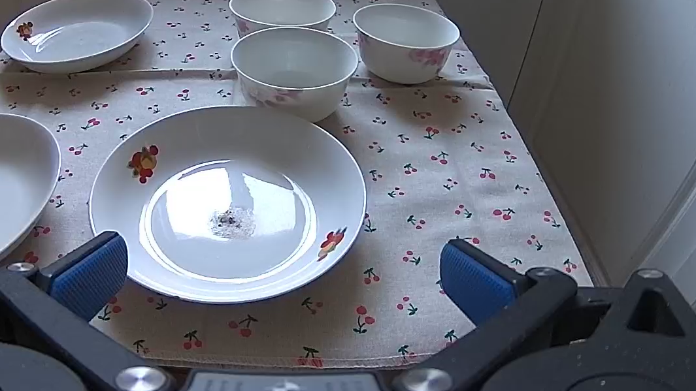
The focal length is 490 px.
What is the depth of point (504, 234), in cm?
32.5
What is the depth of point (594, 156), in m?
0.781
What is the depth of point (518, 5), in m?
0.961
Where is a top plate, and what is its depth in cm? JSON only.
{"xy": [82, 31], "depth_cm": 55.2}
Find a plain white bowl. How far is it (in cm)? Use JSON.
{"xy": [256, 2], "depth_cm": 53.8}
